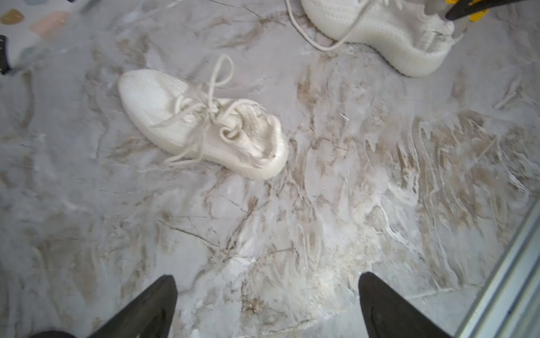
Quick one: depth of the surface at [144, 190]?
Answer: Roughly 26.0 centimeters from the viewpoint.
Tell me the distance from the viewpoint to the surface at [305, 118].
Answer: 29.2 centimeters.
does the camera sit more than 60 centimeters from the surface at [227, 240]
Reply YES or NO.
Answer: NO
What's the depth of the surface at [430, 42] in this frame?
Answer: Depth: 26.6 centimeters.
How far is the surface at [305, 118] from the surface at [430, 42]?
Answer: It's about 19.6 centimeters.
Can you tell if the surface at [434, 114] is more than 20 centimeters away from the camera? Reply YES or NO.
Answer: YES
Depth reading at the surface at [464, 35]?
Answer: 33.6 centimeters, roughly.
